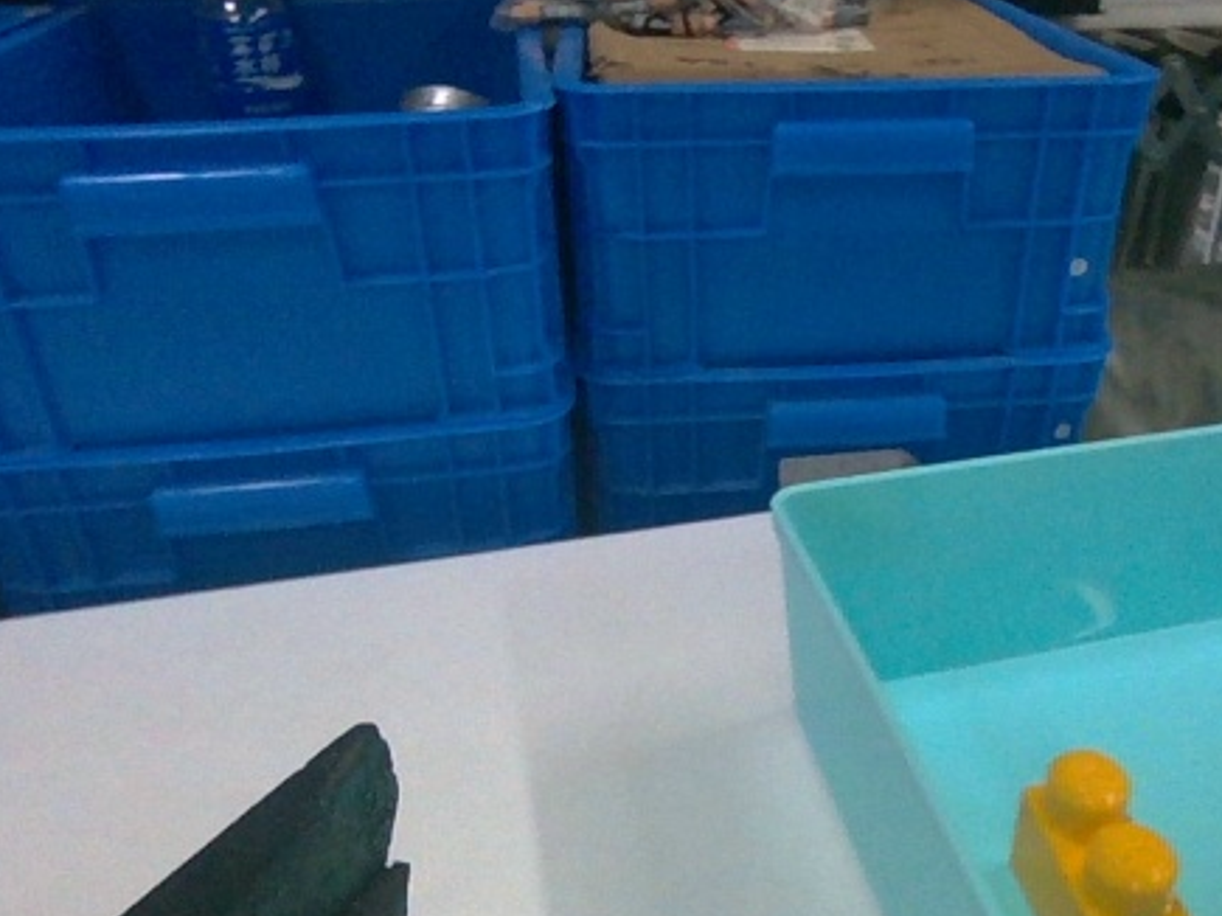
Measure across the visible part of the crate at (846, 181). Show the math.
Real size ≈ 30.4 cm
Edges: (571, 194), (1126, 168)
Size in pixels = √((1126 - 571)² + (194 - 168)²) = 556 px
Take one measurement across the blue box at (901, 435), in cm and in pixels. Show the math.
Real size ≈ 29.6 cm
Edges: (592, 454), (1080, 425)
Size in pixels = √((1080 - 592)² + (454 - 425)²) = 489 px
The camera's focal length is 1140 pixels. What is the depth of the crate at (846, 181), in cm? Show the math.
Depth = focal length × real size / size in pixels = 1140 × 30.4 / 556 = 62.3 cm
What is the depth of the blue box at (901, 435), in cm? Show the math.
Depth = focal length × real size / size in pixels = 1140 × 29.6 / 489 = 69.0 cm
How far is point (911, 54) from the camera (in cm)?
71.8
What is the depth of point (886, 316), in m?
0.65
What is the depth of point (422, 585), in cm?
54.7
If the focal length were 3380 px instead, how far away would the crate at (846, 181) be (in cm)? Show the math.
Depth = focal length × real size / size in pixels = 3380 × 30.4 / 556 = 184.8 cm
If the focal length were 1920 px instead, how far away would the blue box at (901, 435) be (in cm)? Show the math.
Depth = focal length × real size / size in pixels = 1920 × 29.6 / 489 = 116.2 cm
